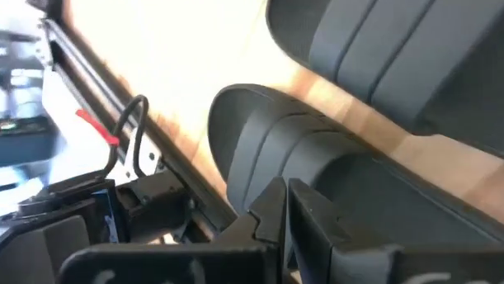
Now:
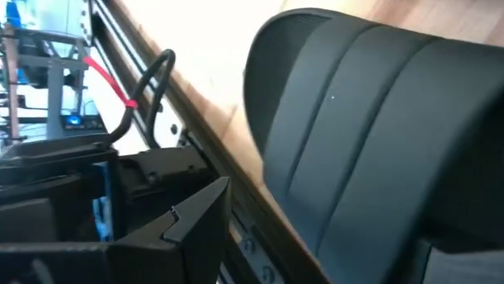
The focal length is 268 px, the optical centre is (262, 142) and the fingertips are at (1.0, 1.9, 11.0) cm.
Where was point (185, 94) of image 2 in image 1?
[156, 124]
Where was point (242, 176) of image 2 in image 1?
[210, 189]
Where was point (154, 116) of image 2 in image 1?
[138, 152]
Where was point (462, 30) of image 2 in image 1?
[335, 105]
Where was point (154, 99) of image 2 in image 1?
[136, 137]
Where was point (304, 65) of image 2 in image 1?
[248, 133]
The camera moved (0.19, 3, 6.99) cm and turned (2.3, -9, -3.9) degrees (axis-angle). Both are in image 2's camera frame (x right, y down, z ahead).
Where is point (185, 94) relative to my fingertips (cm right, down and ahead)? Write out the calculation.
In image 1: (156, 124)
Lens distortion: small
Without the rotation = (156, 124) rotated by (-2.3, 9, 3.9) degrees = (203, 130)
Parallax in y = 130 - 94 = 36 px
Pixels from centre = 130 - 142 = -12 px
Depth = (focal length · move down - pixels from centre · move ahead) / parallax = (268 · 3 - (-12) · 6.99) / 36 = (804 - (-83.88)) / 36 = 887.88 / 36 = 24.7 cm
Right of the camera = (x - centre x) · depth / focal length = (185 - 262) · 24.7 / 268 = -7.1 cm
Down from the camera = (y - centre y) · depth / focal length = (94 - 142) · 24.7 / 268 = -4.4 cm
Offset = (right, down, depth) - fingertips = (-7.1, -4.4, 24.7) - (1.0, 1.9, 11.0) = (-8.1, -6.3, 13.7) cm
Between the fingers? no
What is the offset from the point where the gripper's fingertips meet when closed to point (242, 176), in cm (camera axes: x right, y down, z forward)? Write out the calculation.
In image 1: (210, 189)
Lens distortion: small
Without the rotation = (210, 189) rotated by (-2.3, 9, 3.9) degrees = (249, 197)
Parallax in y = 197 - 176 = 21 px
Pixels from centre = 197 - 142 = 55 px
Depth = (focal length · move down - pixels from centre · move ahead) / parallax = (268 · 3 - 55 · 6.99) / 21 = (804 - 384.45) / 21 = 419.55 / 21 = 20.0 cm
Right of the camera = (x - centre x) · depth / focal length = (242 - 262) · 20.0 / 268 = -1.5 cm
Down from the camera = (y - centre y) · depth / focal length = (176 - 142) · 20.0 / 268 = 2.5 cm
Offset = (right, down, depth) - fingertips = (-1.5, 2.5, 20.0) - (1.0, 1.9, 11.0) = (-2.5, 0.6, 9.0) cm
Between the fingers? no
